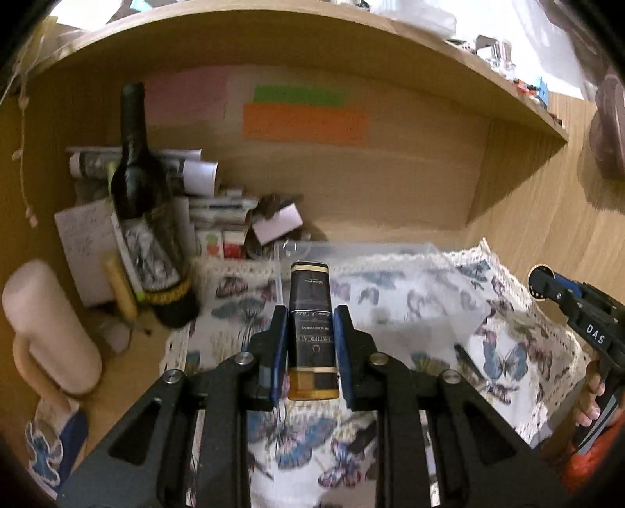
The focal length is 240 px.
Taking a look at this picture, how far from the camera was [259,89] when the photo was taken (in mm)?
303

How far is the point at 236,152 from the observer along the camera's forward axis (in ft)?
1.16

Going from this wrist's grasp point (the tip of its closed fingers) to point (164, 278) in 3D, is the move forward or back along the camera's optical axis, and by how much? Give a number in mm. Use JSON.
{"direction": "forward", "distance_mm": 99}

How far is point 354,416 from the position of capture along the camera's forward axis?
0.20 m

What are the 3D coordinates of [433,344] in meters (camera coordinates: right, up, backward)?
(0.164, -0.124, -0.278)

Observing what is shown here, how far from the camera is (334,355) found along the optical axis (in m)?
0.10

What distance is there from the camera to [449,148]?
40.8 centimetres

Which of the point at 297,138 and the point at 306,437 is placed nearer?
the point at 306,437

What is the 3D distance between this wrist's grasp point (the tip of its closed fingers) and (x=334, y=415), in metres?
0.14

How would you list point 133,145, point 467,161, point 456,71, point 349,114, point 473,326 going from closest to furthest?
point 133,145 → point 456,71 → point 473,326 → point 349,114 → point 467,161

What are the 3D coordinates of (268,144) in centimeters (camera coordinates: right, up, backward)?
(-7.0, 17.5, -35.7)

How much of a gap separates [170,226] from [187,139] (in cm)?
19.2

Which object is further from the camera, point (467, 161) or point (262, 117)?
point (467, 161)

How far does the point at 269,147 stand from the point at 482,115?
450mm

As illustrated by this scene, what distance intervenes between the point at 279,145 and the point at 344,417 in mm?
387

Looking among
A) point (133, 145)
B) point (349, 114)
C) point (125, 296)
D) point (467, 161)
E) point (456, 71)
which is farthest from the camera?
point (467, 161)

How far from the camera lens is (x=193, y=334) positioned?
0.26m

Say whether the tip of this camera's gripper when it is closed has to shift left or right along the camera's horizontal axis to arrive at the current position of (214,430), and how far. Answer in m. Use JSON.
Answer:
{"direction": "left", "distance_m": 0.024}

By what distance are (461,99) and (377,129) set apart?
0.17 metres

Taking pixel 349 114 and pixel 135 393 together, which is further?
pixel 349 114

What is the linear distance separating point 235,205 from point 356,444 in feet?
1.01

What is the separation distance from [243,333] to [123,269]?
0.598ft

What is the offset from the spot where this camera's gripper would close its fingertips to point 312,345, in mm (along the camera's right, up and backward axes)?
(0, -8, 26)

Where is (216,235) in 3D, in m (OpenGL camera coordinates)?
(-0.126, 0.022, -0.300)

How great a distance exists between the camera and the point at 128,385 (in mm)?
184

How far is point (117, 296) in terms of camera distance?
24.6cm

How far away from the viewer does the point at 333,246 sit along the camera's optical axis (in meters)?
0.34
